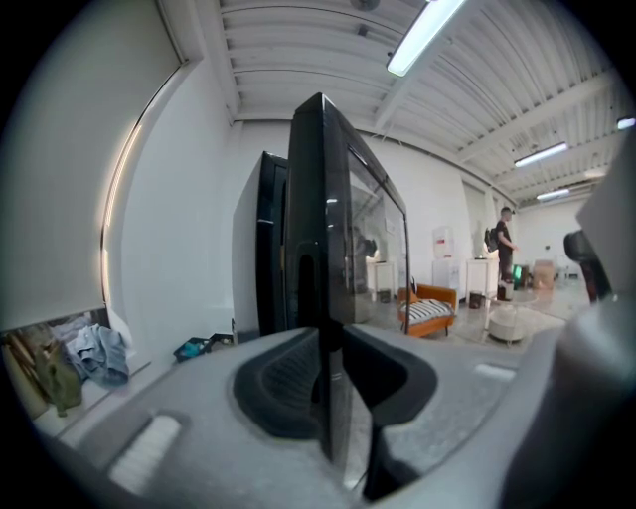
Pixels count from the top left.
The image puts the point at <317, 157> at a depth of 108 mm.
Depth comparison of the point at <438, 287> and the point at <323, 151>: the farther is the point at <438, 287>.
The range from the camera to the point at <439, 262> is 1746 mm.
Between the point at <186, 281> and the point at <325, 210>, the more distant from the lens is the point at <186, 281>.
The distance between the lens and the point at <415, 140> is 1826 mm.
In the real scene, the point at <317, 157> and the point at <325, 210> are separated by 46 mm, point to point.
